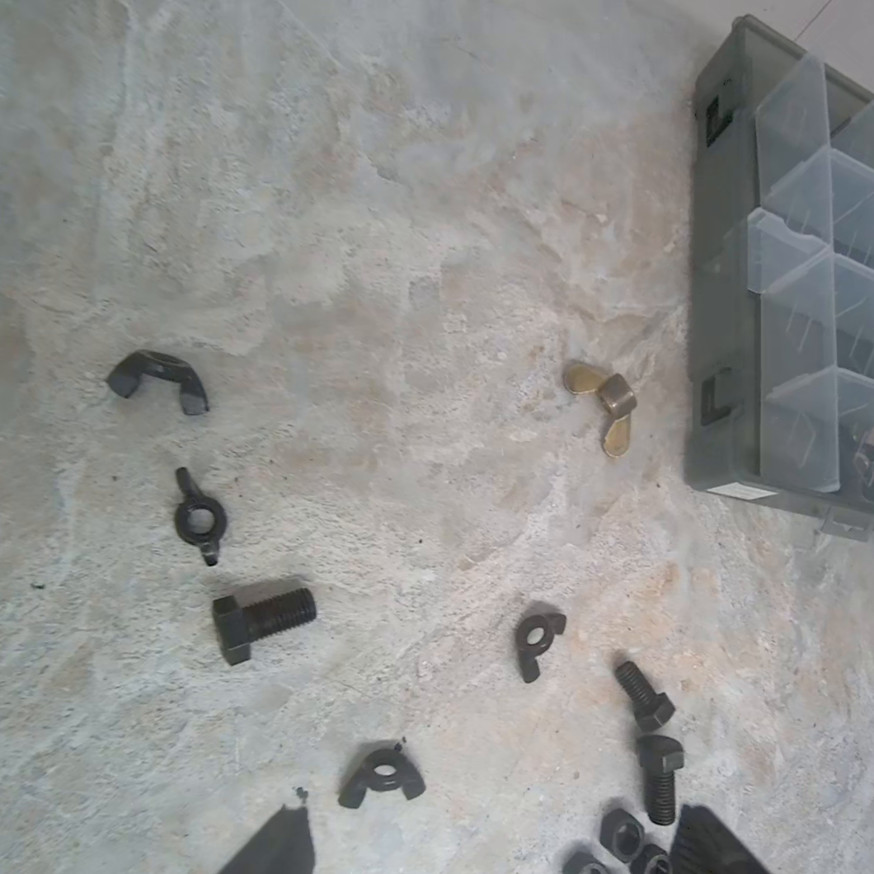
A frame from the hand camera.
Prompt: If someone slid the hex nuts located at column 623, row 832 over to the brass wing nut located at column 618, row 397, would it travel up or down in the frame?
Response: up

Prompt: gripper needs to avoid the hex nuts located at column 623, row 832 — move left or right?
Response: left

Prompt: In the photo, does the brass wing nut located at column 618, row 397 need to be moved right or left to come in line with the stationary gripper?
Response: left

